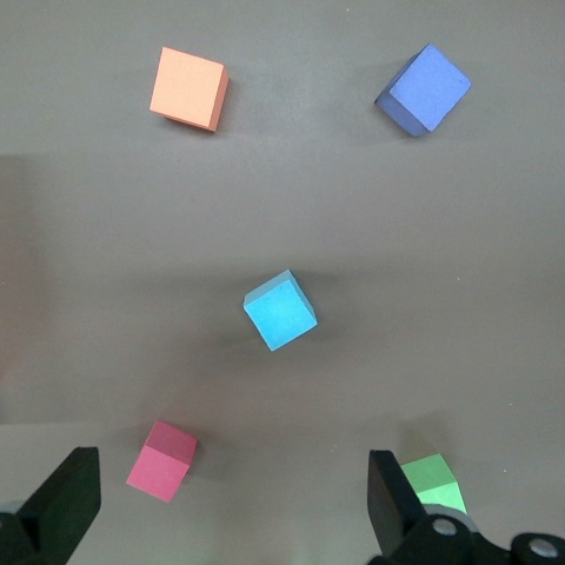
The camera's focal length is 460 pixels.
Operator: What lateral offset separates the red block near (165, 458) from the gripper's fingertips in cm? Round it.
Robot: 11 centimeters left, roughly.
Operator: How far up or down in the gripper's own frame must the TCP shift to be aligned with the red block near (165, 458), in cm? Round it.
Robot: The up/down offset of the red block near (165, 458) from the tool axis, in the gripper's frame, is 17 centimeters down.
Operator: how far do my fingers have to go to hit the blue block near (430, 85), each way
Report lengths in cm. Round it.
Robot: 17 centimeters right, 23 centimeters up and 30 centimeters forward, relative to the hand.
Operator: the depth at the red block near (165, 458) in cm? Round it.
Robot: About 54 centimeters.
